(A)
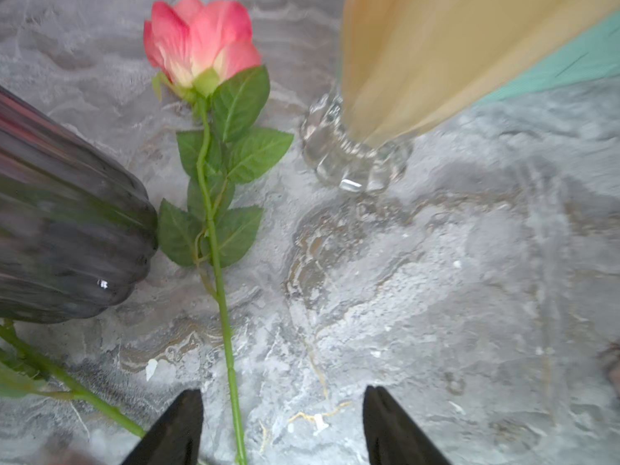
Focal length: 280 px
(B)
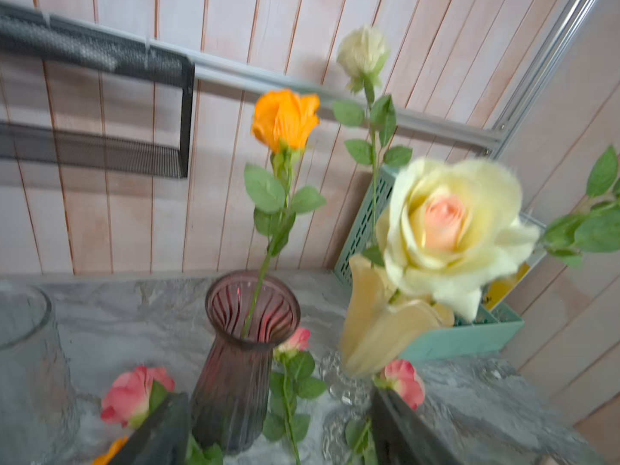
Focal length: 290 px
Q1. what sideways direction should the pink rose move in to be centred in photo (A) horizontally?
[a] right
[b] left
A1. a

